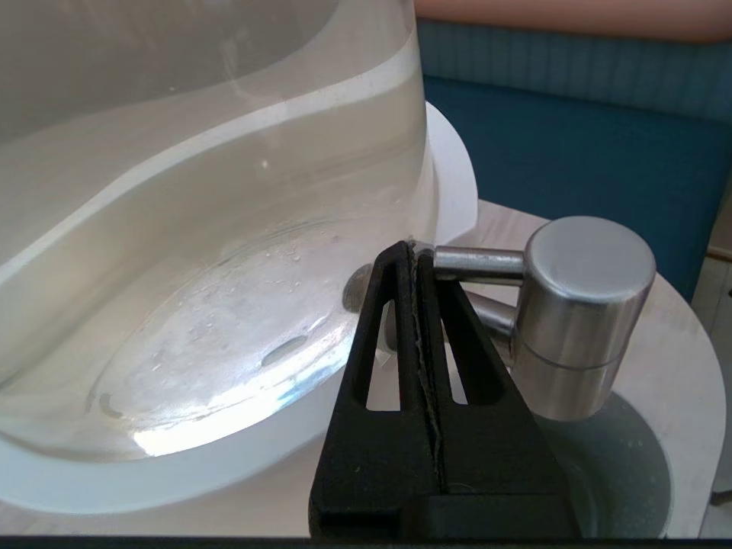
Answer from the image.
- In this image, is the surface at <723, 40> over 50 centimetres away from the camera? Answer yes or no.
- yes
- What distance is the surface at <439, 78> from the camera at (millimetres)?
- 1214 millimetres
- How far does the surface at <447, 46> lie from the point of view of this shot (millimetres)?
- 1133 millimetres
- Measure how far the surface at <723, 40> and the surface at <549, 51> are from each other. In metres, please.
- 0.299 metres
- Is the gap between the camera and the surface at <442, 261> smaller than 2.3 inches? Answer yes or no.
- no
